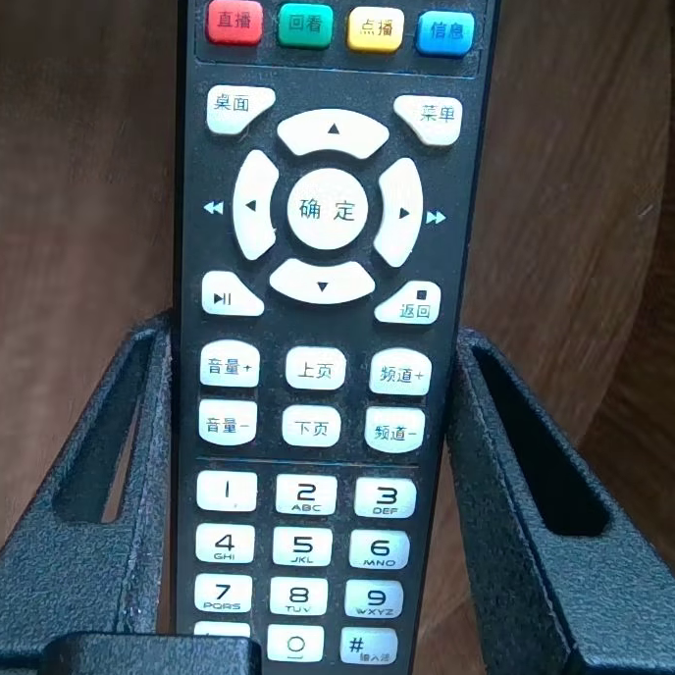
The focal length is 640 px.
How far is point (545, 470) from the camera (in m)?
0.094
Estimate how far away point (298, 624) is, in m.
0.123
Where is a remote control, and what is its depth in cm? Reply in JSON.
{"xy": [330, 221], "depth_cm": 10.5}
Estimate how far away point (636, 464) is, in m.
0.172
